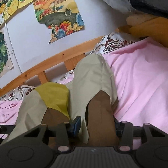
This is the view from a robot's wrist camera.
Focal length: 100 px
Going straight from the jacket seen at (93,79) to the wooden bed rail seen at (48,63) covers 48 centimetres.
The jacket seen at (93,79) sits 17 centimetres from the camera.
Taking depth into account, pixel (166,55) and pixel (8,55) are 94 centimetres apart.
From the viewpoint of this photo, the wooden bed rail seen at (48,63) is 58 centimetres away.
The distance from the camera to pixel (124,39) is 33 centimetres.
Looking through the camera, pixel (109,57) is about 29 centimetres away.
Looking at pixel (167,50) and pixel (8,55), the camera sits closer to pixel (167,50).
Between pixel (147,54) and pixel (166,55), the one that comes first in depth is pixel (166,55).
